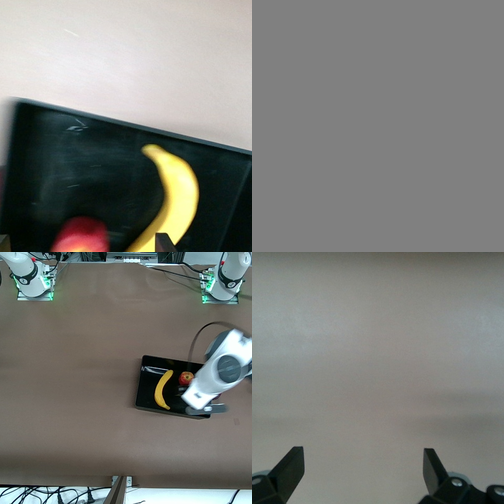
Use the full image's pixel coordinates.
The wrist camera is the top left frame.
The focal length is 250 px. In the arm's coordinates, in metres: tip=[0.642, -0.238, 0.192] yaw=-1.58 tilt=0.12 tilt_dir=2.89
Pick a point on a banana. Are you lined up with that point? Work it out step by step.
Banana: at (168, 207)
Where the gripper would land: (96, 162)
Error right in the picture ≈ 0.099 m
Error up in the picture ≈ -0.059 m
Picture right, in the arm's axes = (cos(yaw), sin(yaw)) = (cos(-1.58), sin(-1.58)) = (-0.009, -1.000)
Picture up, in the arm's axes = (-sin(yaw), cos(yaw)) = (1.000, -0.009)
Move = error right × picture right + error up × picture up = 0.099 × (-0.009, -1.000) + (-0.059) × (1.000, -0.009) = (-0.060, -0.098) m
Goal = tip + move = (0.642, -0.238) + (-0.060, -0.098) = (0.582, -0.336) m
Length of the move = √((-0.060)² + (-0.098)²) = 0.115 m
Lined up (within 0.02 m)? 0.115 ≥ 0.02, so no
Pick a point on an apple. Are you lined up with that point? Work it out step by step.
Apple: at (79, 249)
Where the gripper would land: (96, 162)
Error right in the picture ≈ -0.020 m
Error up in the picture ≈ -0.094 m
Picture right, in the arm's axes = (cos(yaw), sin(yaw)) = (cos(-1.58), sin(-1.58)) = (-0.009, -1.000)
Picture up, in the arm's axes = (-sin(yaw), cos(yaw)) = (1.000, -0.009)
Move = error right × picture right + error up × picture up = -0.020 × (-0.009, -1.000) + (-0.094) × (1.000, -0.009) = (-0.094, 0.021) m
Goal = tip + move = (0.642, -0.238) + (-0.094, 0.021) = (0.548, -0.217) m
Length of the move = √((-0.094)² + 0.021²) = 0.096 m
Lined up (within 0.02 m)? 0.096 ≥ 0.02, so no
